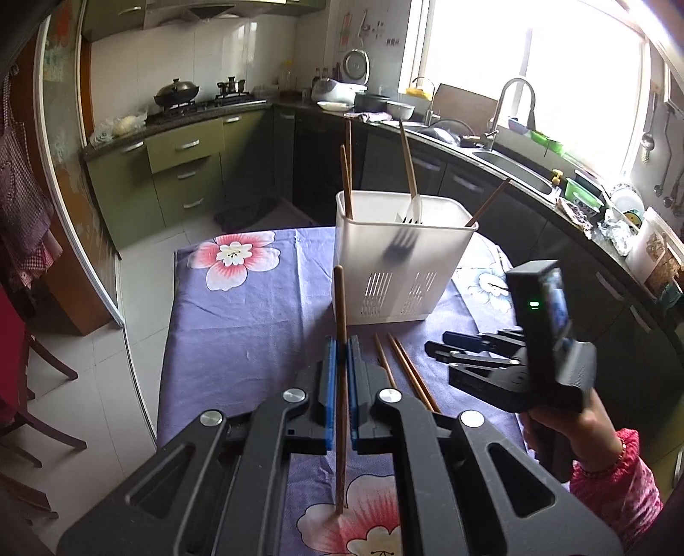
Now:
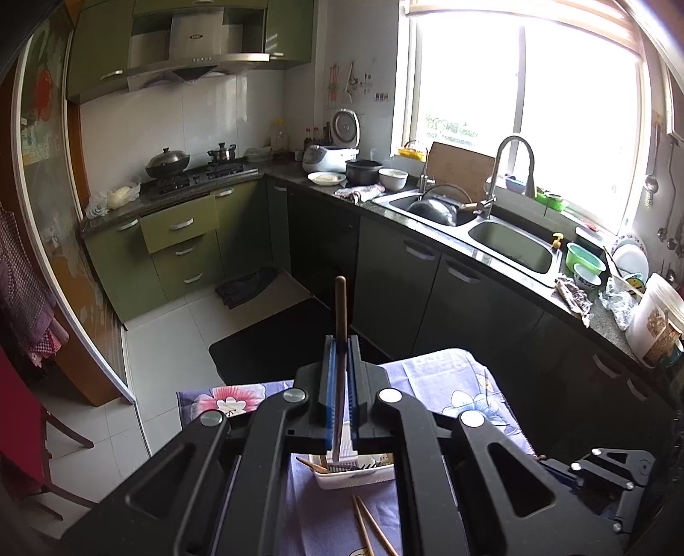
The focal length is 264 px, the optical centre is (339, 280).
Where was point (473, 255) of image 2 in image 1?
[479, 165]
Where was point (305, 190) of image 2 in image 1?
[313, 114]
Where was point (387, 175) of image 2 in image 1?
[395, 104]
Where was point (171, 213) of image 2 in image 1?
[178, 134]
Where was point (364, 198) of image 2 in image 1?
[373, 119]
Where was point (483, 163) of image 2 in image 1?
[487, 104]
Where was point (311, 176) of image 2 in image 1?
[320, 103]
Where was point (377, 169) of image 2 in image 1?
[385, 100]
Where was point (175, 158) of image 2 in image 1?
[185, 87]
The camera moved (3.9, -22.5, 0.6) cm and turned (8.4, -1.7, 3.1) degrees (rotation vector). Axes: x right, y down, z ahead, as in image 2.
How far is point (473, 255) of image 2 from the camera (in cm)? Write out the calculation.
Same point in image 1: (479, 165)
Lens distortion: too large to triangulate
Depth by eye ≈ 77.8 cm
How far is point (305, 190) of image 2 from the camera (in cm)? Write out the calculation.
Same point in image 1: (313, 114)
Lens distortion: too large to triangulate
Depth by eye ≈ 135.1 cm
